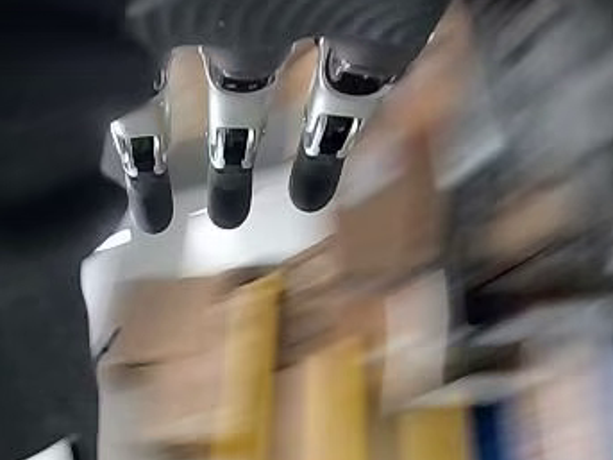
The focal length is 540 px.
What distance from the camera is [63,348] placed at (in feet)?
0.258

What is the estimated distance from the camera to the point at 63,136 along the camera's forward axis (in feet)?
0.207

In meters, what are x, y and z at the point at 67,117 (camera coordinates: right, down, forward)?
(-0.028, -0.013, 0.061)

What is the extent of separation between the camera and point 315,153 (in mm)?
164

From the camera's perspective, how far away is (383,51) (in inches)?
3.55

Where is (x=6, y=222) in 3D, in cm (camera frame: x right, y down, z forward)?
(-3.9, -0.1, 6.5)

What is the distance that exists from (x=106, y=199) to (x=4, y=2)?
0.030 m

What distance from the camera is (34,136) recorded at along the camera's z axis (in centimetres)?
6.1

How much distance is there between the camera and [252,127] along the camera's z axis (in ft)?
0.465

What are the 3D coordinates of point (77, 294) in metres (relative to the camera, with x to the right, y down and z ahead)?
(-0.036, 0.010, 0.080)

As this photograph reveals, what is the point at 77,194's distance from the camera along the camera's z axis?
0.068m

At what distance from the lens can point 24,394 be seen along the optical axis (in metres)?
0.074

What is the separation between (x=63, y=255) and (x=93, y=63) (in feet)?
0.093

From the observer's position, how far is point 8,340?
70 millimetres

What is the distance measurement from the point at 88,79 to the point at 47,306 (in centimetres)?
3.5
